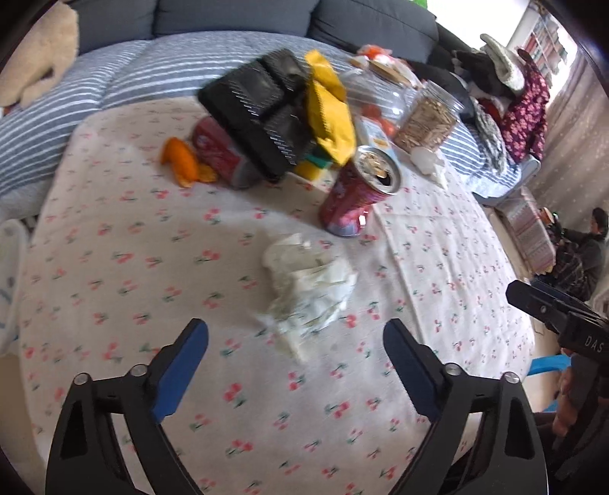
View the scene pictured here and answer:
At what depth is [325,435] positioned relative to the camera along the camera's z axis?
138mm

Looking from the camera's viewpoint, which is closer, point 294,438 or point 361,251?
point 294,438

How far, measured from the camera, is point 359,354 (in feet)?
0.58

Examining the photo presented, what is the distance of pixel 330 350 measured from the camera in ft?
0.57

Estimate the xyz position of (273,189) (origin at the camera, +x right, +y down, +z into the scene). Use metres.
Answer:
(-0.025, -0.071, 0.241)

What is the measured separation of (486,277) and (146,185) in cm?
47.7

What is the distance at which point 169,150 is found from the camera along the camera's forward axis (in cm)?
20.5

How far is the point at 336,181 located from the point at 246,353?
157mm

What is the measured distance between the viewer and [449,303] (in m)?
0.23

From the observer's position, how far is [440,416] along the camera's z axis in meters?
0.04

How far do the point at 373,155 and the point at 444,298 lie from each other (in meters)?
0.18

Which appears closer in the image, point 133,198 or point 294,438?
point 294,438

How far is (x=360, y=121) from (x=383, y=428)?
15.14 inches

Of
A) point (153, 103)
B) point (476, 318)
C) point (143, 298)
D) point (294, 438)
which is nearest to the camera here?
point (294, 438)

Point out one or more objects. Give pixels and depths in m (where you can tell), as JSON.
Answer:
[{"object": "red can", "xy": [354, 190], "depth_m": 0.174}, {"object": "crumpled white paper", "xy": [308, 293], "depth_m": 0.141}, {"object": "yellow bag", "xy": [327, 114], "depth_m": 0.176}, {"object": "striped blanket", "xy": [95, 88]}]

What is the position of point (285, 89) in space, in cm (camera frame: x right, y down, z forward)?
(-1.1, -14.6, 16.6)

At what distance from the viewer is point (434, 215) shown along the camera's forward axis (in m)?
0.30

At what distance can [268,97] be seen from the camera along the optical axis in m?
0.16
